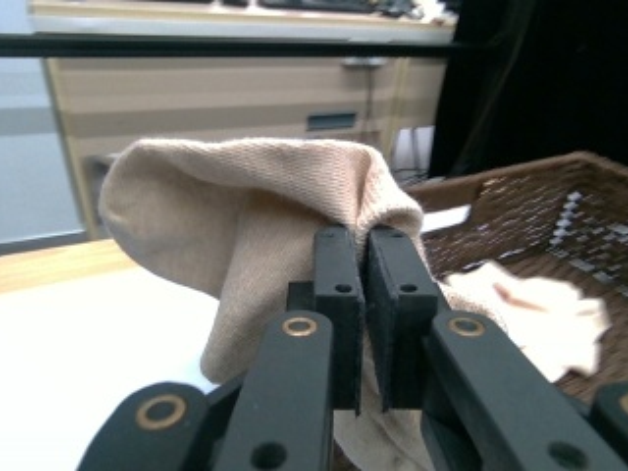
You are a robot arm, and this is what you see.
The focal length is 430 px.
basket pixel ... (605, 226)
